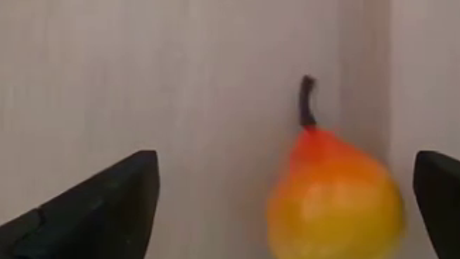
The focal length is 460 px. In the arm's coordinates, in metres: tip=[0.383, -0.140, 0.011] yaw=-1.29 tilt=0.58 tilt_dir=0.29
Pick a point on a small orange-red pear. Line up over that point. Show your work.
Small orange-red pear: pixel (334, 211)
Spot straight below the gripper: (290, 175)
Offset right in the picture ~ 0.008 m
Offset up in the picture ~ -0.009 m
Picture right, in the arm's axes = (cos(yaw), sin(yaw)) = (cos(-1.29), sin(-1.29)) = (0.277, -0.961)
Picture up, in the arm's axes = (-sin(yaw), cos(yaw)) = (0.961, 0.277)
Move = offset right * picture right + offset up * picture up = 0.008 * (0.277, -0.961) + (-0.009) * (0.961, 0.277) = (-0.006, -0.010) m
New position = tip + move = (0.383, -0.140) + (-0.006, -0.010) = (0.377, -0.150) m
Distance to move = sqrt((-0.006)**2 + (-0.010)**2) = 0.012 m
Lined up before the move (within 0.02 m)? 0.012 < 0.02, so yes
